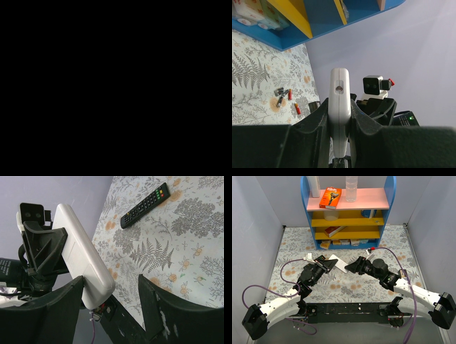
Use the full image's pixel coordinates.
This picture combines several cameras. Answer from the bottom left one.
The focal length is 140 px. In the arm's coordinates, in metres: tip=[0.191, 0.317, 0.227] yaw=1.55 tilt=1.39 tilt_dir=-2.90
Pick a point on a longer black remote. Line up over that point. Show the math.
Longer black remote: pixel (145, 205)
Where the gripper would land: (110, 279)
Offset right in the image ≈ -0.085 m (measured in the arm's xy plane; from this camera angle, the point appears right of the landing spot)
Offset up in the image ≈ 0.272 m
Image right, in the arm's axes = (cos(yaw), sin(yaw)) = (cos(1.55), sin(1.55)) = (0.021, 1.000)
Image up, in the arm's axes = (-sin(yaw), cos(yaw)) = (-1.000, 0.021)
Move = offset right × image right + offset up × image up = -0.085 × (0.021, 1.000) + 0.272 × (-1.000, 0.021) = (-0.274, -0.079) m
Goal = tip + move = (0.191, 0.317) + (-0.274, -0.079) = (-0.083, 0.238) m
Length of the move = √((-0.274)² + (-0.079)²) = 0.285 m
Already lined up (within 0.02 m)? 0.285 ≥ 0.02, so no
